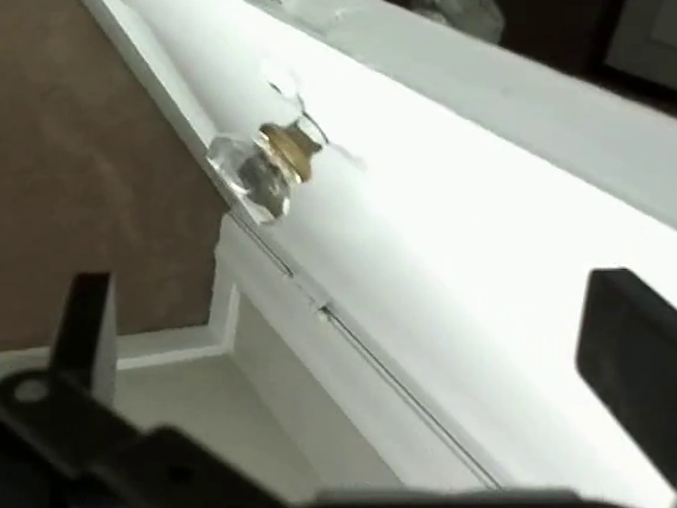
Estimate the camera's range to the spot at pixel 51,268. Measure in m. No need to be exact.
1.4 m

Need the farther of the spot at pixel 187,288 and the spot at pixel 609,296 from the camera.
the spot at pixel 187,288

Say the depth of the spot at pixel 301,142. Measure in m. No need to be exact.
0.4 m

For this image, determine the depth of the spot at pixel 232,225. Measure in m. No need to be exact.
1.5 m

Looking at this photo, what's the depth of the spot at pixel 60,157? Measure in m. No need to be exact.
1.3 m

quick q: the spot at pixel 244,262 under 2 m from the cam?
yes

